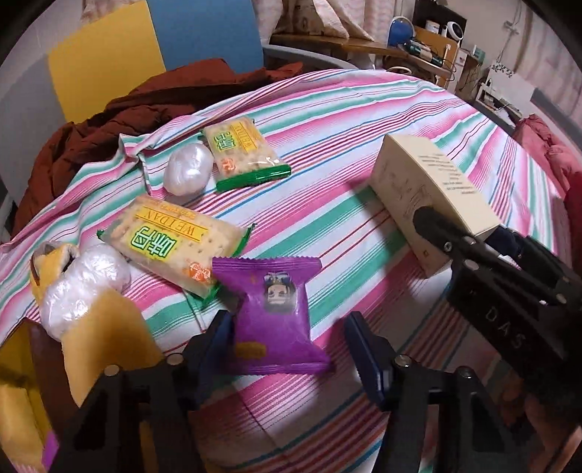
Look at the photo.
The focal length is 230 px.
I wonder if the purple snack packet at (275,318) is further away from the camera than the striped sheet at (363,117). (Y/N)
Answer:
N.
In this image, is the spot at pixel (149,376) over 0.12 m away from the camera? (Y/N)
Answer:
N.
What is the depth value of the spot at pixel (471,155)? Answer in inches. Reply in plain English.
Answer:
The depth of the spot at pixel (471,155) is 9.4 in.
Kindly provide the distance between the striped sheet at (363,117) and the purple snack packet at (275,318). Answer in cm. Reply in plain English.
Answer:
A straight line from the striped sheet at (363,117) to the purple snack packet at (275,318) would be 27.8 cm long.
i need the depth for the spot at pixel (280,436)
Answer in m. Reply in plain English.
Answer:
Measured from the camera, the spot at pixel (280,436) is 0.082 m away.
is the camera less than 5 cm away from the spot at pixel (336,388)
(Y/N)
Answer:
N.
